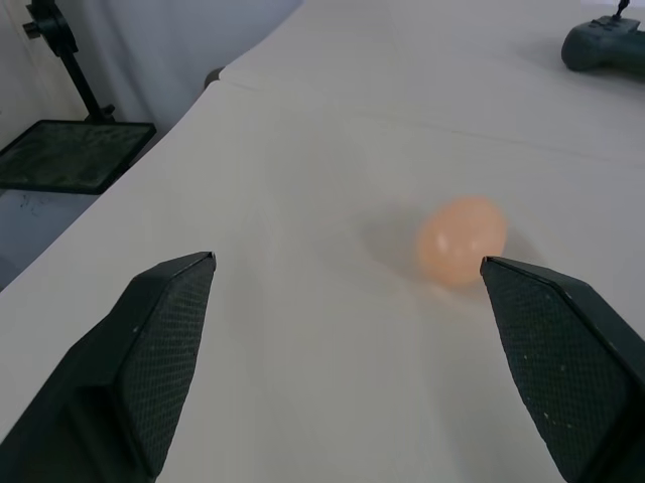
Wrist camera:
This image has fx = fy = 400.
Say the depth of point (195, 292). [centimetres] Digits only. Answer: 8.7
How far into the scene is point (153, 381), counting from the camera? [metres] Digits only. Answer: 0.066
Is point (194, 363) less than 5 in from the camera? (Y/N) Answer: Y.
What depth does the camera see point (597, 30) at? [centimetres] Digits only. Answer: 37.1
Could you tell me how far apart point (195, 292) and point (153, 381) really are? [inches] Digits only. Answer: 0.9
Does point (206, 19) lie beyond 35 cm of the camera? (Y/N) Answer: Y.
